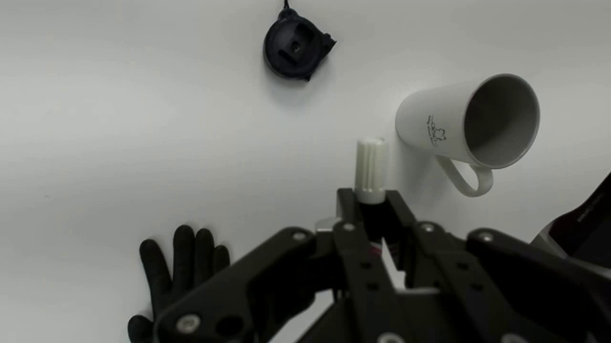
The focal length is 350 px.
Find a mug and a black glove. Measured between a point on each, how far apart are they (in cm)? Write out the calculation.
Mug: at (497, 120), depth ≈ 34.8 cm
Black glove: at (200, 258), depth ≈ 37.1 cm
Difference across the image ≈ 33.4 cm
Depth difference = 37.1 − 34.8 = 2.3 cm
Straight-line distance = √(difference across the image² + depth difference²) = √(33.4² + 2.3²) = 33.5 cm
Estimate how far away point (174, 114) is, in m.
0.358
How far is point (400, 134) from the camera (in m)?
0.424
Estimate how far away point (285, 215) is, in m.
0.409
